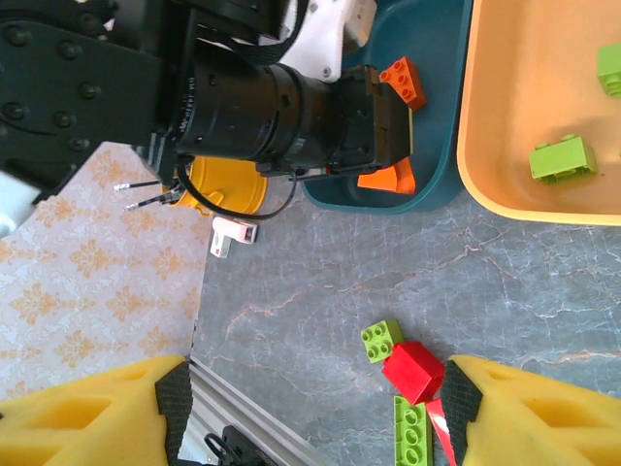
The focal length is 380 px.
(1) If x were measured leftward from the right edge, which of the shallow orange plastic tub at (534, 92) and the image centre would have the higher x, the object or the centre?
Solution: the centre
(2) Which side edge of the image, left or right, would the shallow orange plastic tub at (534, 92) reach first if pushed sideways along the shortest route out?
Solution: right
